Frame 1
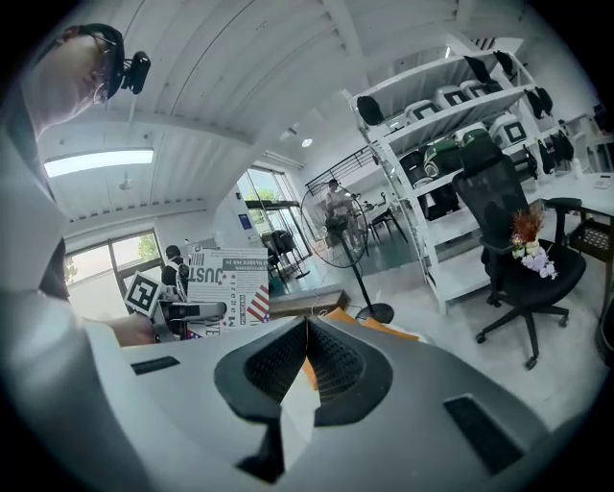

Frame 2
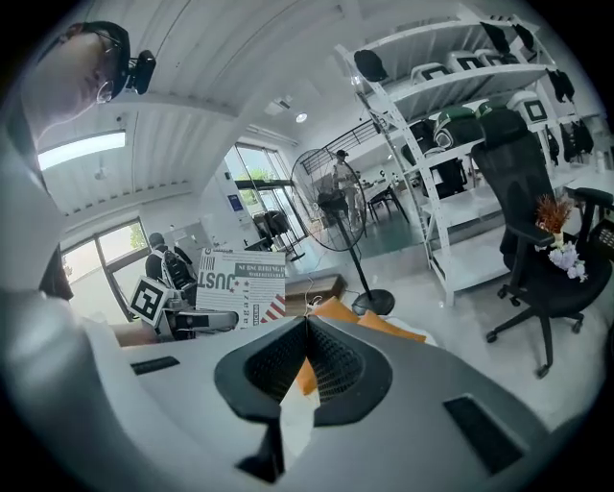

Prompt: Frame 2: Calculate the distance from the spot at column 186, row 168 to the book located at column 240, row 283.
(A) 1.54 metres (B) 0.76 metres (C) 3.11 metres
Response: C

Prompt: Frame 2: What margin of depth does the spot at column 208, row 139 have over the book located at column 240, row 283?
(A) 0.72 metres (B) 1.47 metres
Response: B

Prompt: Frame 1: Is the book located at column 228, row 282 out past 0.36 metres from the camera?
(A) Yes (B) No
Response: B

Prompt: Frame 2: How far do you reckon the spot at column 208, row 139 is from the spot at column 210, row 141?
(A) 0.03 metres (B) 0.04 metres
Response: B

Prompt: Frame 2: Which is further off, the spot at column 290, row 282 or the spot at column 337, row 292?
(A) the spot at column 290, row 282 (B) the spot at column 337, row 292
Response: A

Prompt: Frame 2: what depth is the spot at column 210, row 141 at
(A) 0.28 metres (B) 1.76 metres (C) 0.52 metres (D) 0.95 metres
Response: B

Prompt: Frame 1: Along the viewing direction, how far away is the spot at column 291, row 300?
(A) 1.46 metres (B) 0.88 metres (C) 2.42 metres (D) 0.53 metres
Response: C

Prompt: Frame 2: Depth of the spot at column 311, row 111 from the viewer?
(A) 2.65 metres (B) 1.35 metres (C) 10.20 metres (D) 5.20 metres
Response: D

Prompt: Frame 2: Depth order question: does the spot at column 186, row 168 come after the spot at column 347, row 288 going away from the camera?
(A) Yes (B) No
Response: A

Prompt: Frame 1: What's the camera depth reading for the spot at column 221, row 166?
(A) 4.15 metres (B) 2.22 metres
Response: B

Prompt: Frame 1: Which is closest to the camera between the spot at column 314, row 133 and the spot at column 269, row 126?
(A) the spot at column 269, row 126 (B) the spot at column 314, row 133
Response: A

